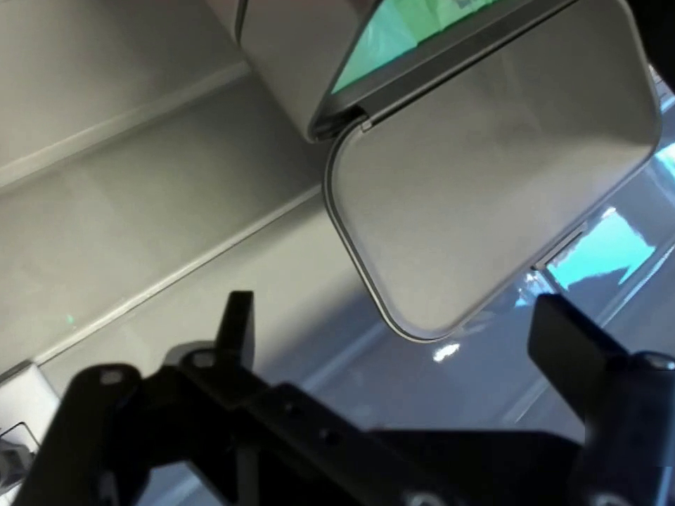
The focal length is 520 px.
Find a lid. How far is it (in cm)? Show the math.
Pixel: (467, 180)
Edge pixels: (457, 74), (554, 247)
Size in pixels = √((554 - 457)² + (247 - 74)²) = 198 px
Physical size ≈ 10.6 cm
Depth = focal length · physical size / size in pixels = 520 · 10.6 / 198 = 27.8 cm
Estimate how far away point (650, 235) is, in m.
0.460
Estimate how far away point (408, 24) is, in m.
0.233
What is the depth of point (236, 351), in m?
0.122
